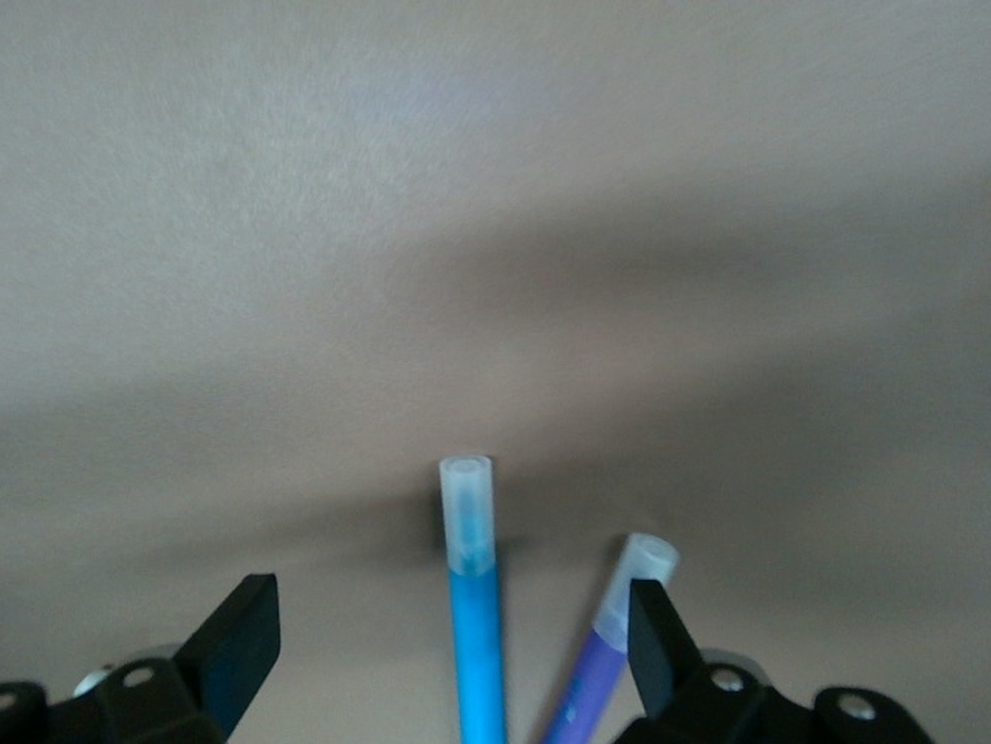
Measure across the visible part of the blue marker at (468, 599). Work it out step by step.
True size ≈ 1.6 cm
Edge pixels: (450, 601), (500, 598)
Apparent size = √((500 - 450)² + (601 - 598)²) = 50 px
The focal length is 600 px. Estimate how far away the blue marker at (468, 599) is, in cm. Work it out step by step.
Distance = focal length · true size / apparent size = 600 · 1.6 / 50 = 19.2 cm
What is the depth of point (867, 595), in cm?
20.0
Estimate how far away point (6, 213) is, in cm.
17.0
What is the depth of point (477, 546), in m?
0.186
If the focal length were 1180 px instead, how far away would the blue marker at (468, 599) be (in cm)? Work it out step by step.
Distance = focal length · true size / apparent size = 1180 · 1.6 / 50 = 37.8 cm
